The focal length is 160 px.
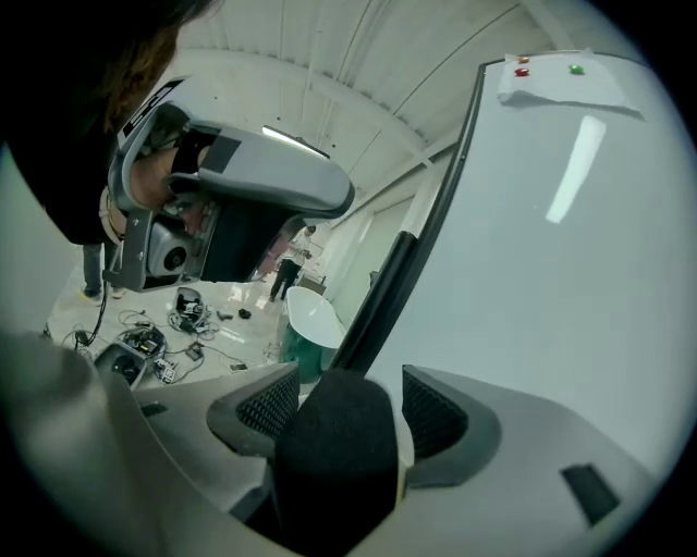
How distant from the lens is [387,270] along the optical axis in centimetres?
16.2

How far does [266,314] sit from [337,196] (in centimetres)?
252.8

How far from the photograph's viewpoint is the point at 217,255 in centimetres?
10.1

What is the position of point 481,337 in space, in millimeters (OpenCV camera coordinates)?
(88, 36, 88)

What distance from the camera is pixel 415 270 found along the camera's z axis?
147 mm

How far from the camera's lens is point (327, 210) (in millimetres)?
86

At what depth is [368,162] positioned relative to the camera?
7.655ft

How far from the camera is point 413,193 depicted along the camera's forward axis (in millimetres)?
2119

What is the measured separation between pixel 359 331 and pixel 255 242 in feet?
0.405

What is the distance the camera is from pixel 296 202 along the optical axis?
8.1cm

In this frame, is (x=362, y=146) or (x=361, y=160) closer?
(x=362, y=146)

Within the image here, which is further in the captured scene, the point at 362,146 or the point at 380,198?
the point at 380,198

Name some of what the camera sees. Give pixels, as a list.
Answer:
- black eraser (332,457)

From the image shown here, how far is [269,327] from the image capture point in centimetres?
201.3

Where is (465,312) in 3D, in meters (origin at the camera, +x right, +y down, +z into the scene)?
(0.083, 0.022, 0.102)

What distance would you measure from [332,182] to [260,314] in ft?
8.167

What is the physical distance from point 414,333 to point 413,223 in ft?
5.611

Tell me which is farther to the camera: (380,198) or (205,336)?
(380,198)
